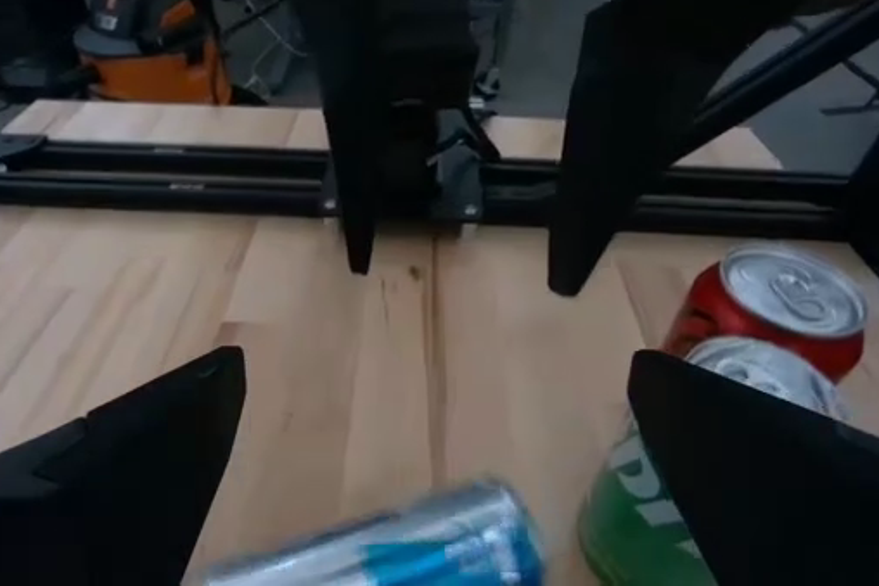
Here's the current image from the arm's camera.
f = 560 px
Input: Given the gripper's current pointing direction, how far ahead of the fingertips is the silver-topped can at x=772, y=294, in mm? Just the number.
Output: 111
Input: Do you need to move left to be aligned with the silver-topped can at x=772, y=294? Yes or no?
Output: No.
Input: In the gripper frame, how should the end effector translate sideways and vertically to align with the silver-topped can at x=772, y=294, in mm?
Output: 142 right and 26 down
